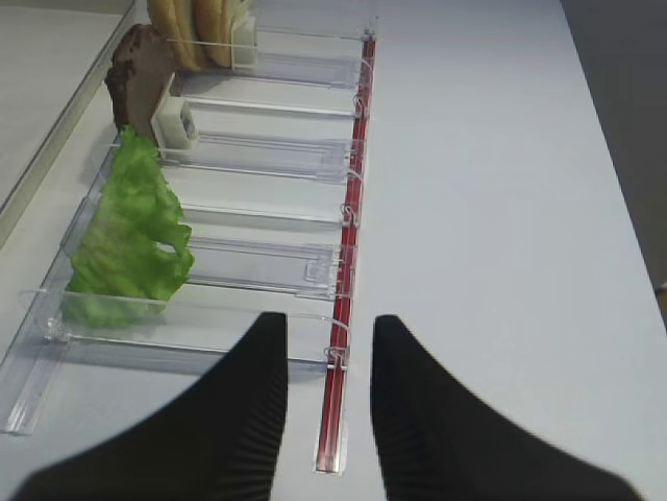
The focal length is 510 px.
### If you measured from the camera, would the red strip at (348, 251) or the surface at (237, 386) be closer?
surface at (237, 386)

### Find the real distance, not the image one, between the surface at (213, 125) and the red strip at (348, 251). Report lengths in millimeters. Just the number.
163

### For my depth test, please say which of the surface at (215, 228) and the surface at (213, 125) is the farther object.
surface at (213, 125)

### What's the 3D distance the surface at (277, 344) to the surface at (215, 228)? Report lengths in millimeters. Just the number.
265

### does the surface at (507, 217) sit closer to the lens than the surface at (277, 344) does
No

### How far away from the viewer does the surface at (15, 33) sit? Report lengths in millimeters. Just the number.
479

